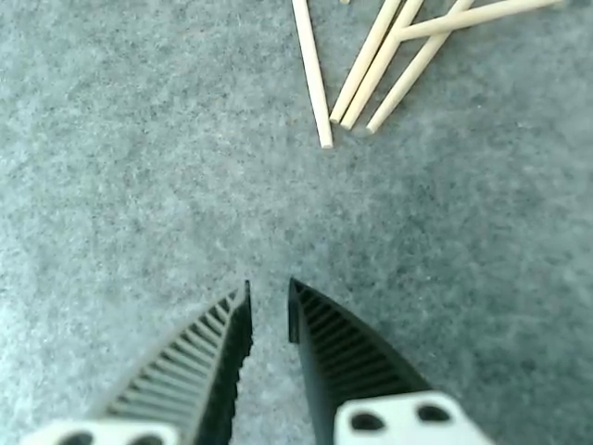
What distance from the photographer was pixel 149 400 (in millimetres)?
81

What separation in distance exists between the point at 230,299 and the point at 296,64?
0.08m

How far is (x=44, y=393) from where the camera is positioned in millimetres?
144

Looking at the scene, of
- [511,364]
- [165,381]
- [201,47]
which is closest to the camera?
[165,381]

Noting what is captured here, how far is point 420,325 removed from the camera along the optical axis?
12.6cm

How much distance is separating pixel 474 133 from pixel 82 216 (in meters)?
0.13

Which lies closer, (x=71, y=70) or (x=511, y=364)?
(x=511, y=364)

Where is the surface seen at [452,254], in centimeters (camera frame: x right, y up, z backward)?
(5.0, -1.1, -12.7)

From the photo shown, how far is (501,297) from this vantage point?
4.85 inches

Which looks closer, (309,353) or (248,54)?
(309,353)

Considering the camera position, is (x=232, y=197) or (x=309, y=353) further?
(x=232, y=197)

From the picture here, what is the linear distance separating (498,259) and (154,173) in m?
0.11

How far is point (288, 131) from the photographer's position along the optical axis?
14.1 cm

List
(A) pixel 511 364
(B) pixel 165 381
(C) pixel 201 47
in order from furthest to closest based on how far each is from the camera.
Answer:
(C) pixel 201 47 → (A) pixel 511 364 → (B) pixel 165 381

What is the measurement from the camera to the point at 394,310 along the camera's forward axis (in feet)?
0.42

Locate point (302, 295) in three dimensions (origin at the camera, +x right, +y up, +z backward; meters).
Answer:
(0.004, -0.021, -0.114)

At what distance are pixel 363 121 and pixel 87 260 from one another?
0.10m

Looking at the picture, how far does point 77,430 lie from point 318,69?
0.392 feet

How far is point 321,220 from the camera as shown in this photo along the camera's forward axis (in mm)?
135

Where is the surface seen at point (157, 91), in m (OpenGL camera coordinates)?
(-0.047, 0.045, -0.152)

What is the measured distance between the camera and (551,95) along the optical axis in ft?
0.42

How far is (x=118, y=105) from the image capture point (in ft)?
0.51

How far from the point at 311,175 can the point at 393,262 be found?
0.124ft
